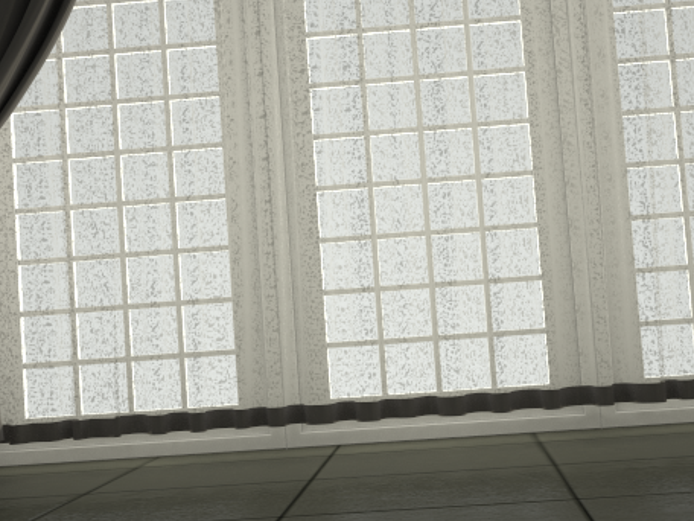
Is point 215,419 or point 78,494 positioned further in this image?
point 215,419

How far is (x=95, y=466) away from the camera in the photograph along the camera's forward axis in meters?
4.18

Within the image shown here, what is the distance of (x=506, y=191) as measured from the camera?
404 centimetres

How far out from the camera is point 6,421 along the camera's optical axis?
4.13 meters

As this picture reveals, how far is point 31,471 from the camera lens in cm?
418

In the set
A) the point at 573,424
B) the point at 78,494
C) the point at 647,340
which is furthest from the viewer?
the point at 573,424

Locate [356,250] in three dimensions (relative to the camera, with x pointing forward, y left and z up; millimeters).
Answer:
(3979, -29, 30)

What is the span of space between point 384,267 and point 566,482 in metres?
1.17

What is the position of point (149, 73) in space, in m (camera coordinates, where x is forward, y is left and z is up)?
(4.05, 0.60, 0.56)

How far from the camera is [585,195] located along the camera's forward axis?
395 cm

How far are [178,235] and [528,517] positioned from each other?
72.3 inches

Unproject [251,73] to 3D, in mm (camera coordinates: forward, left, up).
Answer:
(4075, 290, 568)

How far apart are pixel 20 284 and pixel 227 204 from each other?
2.19 feet

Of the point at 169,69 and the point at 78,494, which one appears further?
the point at 169,69

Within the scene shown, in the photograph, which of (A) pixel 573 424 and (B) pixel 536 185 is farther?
(A) pixel 573 424

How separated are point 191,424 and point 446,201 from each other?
1.00 m

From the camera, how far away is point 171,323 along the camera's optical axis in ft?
13.4

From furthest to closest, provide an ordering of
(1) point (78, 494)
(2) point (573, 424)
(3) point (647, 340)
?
(2) point (573, 424)
(3) point (647, 340)
(1) point (78, 494)

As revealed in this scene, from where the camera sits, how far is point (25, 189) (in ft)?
13.5

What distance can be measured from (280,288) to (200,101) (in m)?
0.63

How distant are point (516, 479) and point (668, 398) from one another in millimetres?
1007

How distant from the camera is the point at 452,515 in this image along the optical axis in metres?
2.67

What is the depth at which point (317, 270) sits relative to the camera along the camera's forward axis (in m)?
3.99
